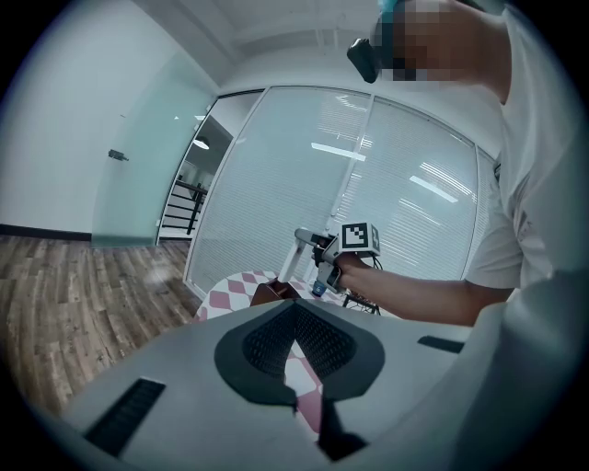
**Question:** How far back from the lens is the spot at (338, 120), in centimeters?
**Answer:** Roughly 91.2 centimeters from the viewpoint.

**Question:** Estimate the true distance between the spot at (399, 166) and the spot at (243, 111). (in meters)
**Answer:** About 2.632 meters, straight-line.

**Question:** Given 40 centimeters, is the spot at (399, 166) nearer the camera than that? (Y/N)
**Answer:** N

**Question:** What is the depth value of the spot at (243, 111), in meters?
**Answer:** Around 1.926 meters.

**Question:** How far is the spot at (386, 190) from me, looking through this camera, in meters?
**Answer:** About 0.809 meters.

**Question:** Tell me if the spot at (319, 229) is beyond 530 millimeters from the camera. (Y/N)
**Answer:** Y

